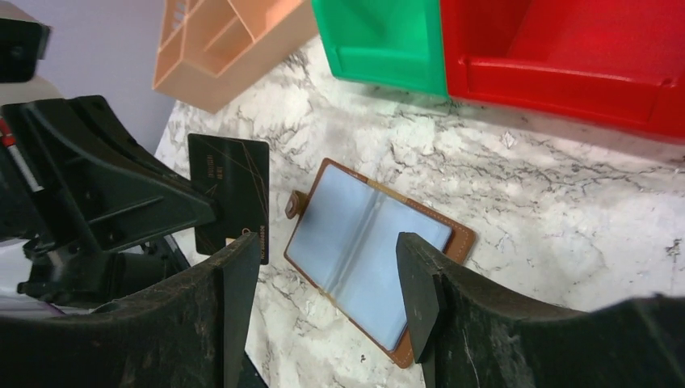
[request] Estimate the distance from the camera to the dark card.
[reply] 21.6 cm
[request] Need to know: does aligning with the dark card require a leftward move of the jaws? Yes or no?
[reply] Yes
